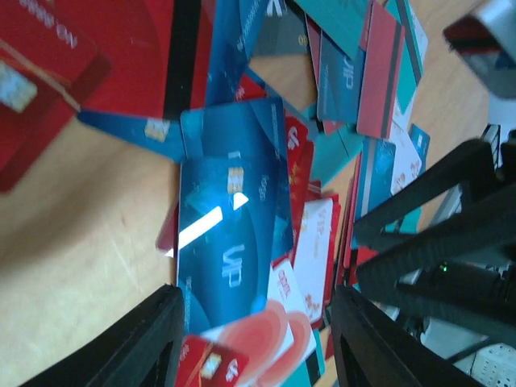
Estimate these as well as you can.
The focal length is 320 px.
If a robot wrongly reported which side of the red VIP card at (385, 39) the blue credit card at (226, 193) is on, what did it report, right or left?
right

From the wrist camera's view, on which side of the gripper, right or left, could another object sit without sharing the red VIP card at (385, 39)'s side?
left

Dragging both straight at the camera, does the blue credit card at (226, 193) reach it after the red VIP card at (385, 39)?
no

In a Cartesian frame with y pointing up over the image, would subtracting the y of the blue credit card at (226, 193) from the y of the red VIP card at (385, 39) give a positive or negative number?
positive

